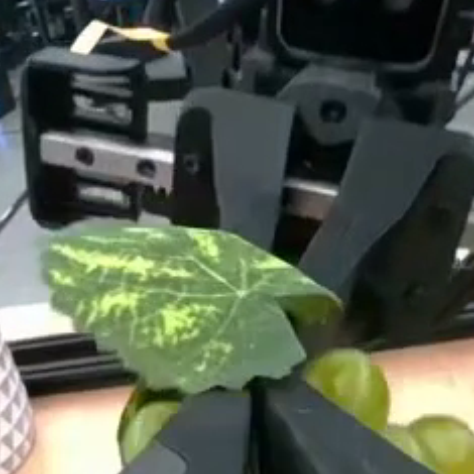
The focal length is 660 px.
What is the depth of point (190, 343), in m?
0.104
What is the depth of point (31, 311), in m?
0.718
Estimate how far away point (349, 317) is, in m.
0.147
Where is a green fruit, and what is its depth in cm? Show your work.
Position in the image: (341, 376)
Opposite edges: (320, 357), (387, 405)
Apparent size = sqrt((387 - 320)**2 + (405 - 357)**2) = 82 px
Actual size ~ 1.5 cm
Depth = focal length * actual size / apparent size = 660 * 1.5 / 82 = 12.1 cm
